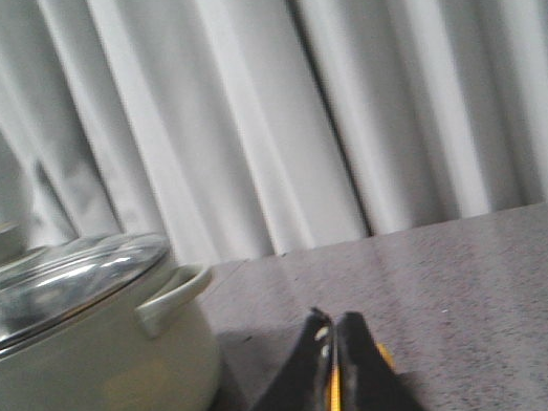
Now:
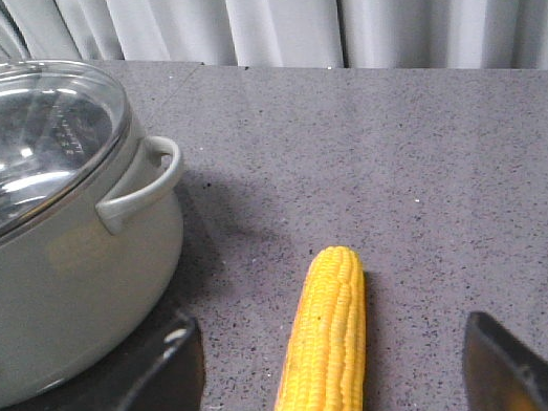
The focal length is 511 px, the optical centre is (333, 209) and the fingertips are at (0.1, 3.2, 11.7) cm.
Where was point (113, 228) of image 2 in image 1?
[149, 329]
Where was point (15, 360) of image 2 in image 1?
out of view
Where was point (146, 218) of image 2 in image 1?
[180, 331]
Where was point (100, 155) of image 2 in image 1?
[136, 272]
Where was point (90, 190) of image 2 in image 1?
[127, 299]
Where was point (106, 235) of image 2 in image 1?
[141, 338]
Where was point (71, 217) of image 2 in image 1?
[110, 318]
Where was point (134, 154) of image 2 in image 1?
[169, 279]
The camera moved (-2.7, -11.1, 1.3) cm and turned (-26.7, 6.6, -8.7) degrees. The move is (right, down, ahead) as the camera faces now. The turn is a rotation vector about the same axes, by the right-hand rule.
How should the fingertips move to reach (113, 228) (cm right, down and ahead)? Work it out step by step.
Match in image 1: (149, 329)
Lens distortion: small
Without the rotation = (149, 329) rotated by (26.7, -6.6, 8.7) degrees = (77, 51)
Parallax in y = 51 − 228 = -177 px
Pixels from centre = 51 − 209 = -158 px
Depth = (focal length × move down − pixels from centre × move ahead) ÷ parallax = (511 × (-11.1) − (-158) × 1.3) ÷ (-177) = (-5672.1 − (-205.4)) ÷ (-177) = -5466.7 ÷ (-177) = 30.9 cm
Right of the camera ≈ -13.1 cm
Down from the camera ≈ 1.1 cm
From the fingertips = (right, down, depth) − fingertips = (-13.1, 1.1, 30.9) − (0.1, 3.2, 11.7) = (-13.2, -2.1, 19.2) cm
Between the fingers? no
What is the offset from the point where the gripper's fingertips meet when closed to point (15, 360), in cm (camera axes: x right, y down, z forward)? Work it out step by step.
Match in image 1: out of view, so can't triangulate
Depth ≈ 29.8 cm
Right of the camera ≈ -18.3 cm
Down from the camera ≈ 8.7 cm
From the fingertips = (right, down, depth) − fingertips = (-18.3, 8.7, 29.8) − (0.1, 3.2, 11.7) = (-18.4, 5.5, 18.1) cm
Between the fingers? no
